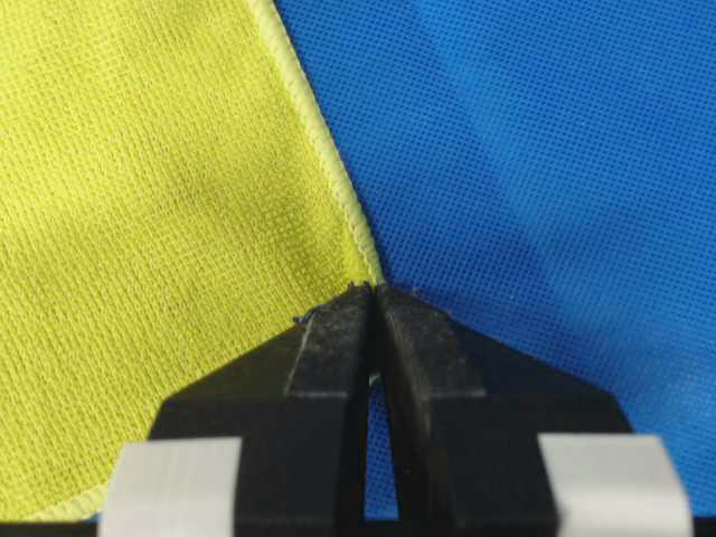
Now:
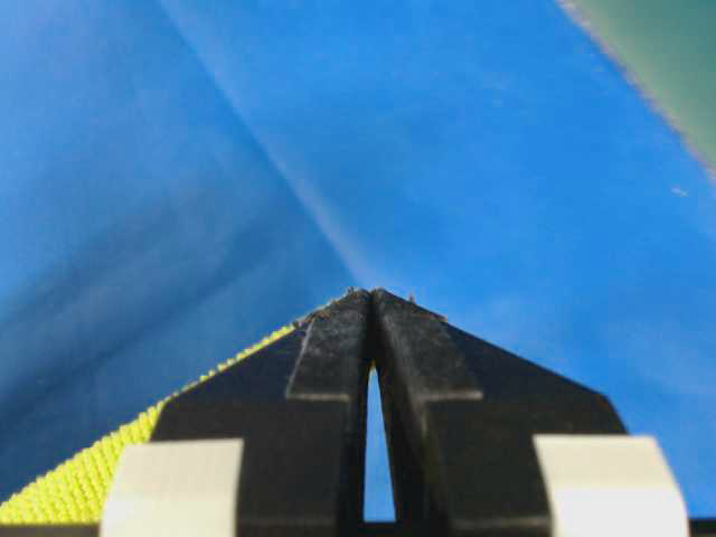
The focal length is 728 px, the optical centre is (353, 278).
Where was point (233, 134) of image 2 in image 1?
out of view
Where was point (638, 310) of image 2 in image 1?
out of view
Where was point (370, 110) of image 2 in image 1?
out of view
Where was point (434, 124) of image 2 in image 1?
out of view
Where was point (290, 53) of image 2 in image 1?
out of view
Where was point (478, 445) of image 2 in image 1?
on the gripper
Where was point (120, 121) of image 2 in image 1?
out of view
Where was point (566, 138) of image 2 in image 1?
out of view
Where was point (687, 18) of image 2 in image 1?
out of view
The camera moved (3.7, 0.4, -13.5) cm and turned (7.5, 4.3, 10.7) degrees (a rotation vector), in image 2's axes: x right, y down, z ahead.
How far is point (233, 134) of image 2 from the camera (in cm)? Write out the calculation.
Match in image 1: out of view, so can't triangulate
Estimated depth ≈ 33.8 cm
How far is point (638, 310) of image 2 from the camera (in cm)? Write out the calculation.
Match in image 1: out of view, so can't triangulate
Estimated depth ≈ 32.6 cm
